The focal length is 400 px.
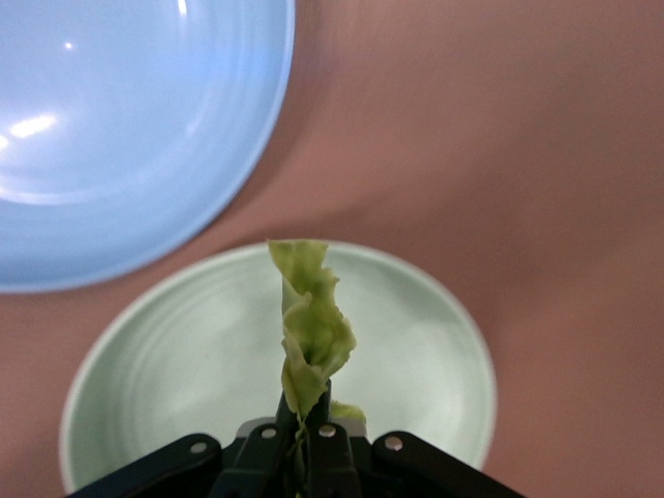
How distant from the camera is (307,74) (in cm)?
16.8

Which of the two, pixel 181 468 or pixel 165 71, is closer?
pixel 181 468

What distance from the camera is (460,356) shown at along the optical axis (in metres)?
0.21

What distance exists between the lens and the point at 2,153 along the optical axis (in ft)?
0.50

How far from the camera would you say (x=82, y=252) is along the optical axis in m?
0.16

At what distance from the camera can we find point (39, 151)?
0.503 ft

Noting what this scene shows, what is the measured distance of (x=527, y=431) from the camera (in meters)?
0.25

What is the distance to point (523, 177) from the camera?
0.20 meters

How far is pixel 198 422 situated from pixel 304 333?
0.10 metres

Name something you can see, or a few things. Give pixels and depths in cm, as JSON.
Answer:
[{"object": "lettuce", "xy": [309, 330], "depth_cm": 14.1}, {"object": "pale green plate", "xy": [436, 342], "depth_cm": 20.4}]

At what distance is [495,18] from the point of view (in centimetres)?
17.6

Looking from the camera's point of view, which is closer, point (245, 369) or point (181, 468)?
point (181, 468)

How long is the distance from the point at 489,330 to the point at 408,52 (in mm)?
149

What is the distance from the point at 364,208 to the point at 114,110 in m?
0.11

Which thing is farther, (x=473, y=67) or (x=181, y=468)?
(x=473, y=67)

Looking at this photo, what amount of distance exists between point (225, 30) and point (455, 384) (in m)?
0.20

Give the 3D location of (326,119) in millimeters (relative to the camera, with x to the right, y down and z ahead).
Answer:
(-4, -57, 175)

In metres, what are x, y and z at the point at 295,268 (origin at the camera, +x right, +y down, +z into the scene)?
(-0.014, 0.006, 0.141)
